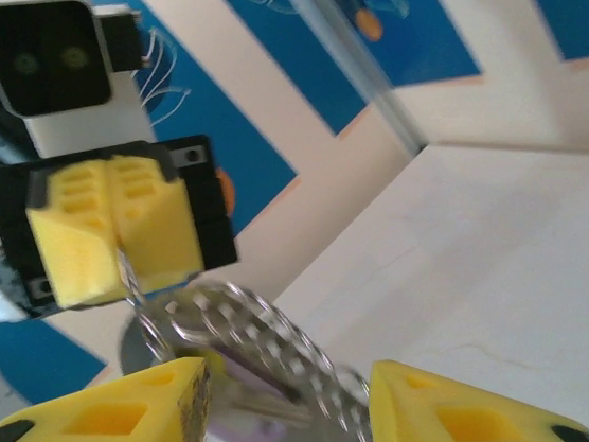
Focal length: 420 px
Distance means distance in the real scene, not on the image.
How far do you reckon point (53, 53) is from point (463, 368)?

I get 0.450 m.

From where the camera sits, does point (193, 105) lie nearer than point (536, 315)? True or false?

False.

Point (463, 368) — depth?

Somewhere near 0.441 m.

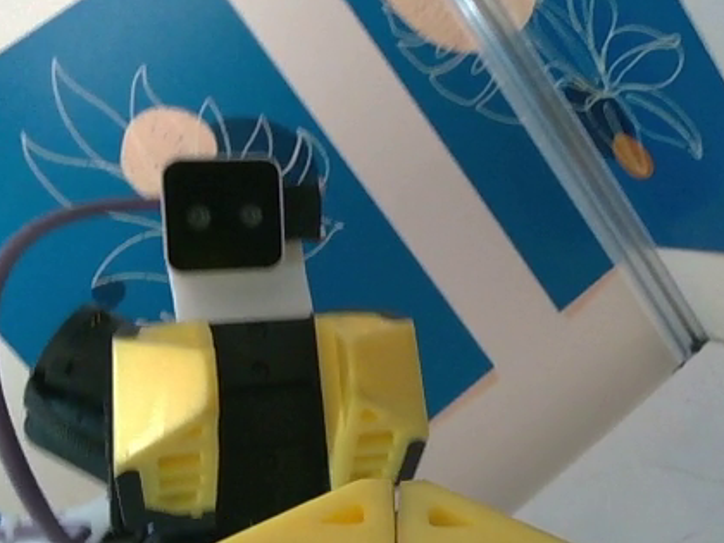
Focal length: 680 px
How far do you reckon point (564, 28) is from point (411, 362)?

I get 0.623 m.

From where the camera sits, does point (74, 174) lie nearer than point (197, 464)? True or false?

False.

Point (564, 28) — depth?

Somewhere near 0.704 m.

